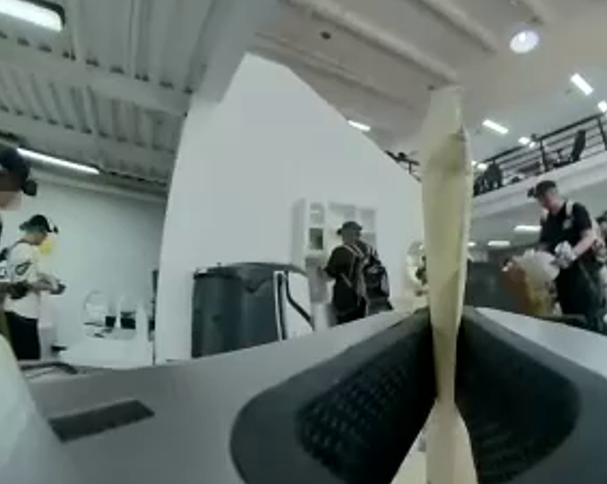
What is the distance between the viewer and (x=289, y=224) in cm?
349.0

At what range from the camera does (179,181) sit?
263.5cm

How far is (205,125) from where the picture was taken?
2.704m

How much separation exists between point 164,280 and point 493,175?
257.95 inches

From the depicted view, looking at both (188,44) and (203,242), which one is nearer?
(188,44)

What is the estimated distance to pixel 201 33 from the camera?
2156 mm

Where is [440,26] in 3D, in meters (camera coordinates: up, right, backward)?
(4.197, 2.394, -5.062)

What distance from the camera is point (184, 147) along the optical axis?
265.9cm

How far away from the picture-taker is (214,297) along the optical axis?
7.450 feet

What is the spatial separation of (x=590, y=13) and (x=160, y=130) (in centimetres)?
725.7

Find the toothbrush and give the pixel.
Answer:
[444,233]

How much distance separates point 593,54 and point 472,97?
9.647ft

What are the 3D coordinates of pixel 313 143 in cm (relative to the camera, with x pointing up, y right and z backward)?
(115.0, 7.2, -386.1)

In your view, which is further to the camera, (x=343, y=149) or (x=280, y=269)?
(x=343, y=149)

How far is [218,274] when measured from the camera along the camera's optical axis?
89.52 inches

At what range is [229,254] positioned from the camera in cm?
297.3

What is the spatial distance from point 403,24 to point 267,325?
5.912 m

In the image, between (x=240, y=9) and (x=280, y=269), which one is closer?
(x=240, y=9)
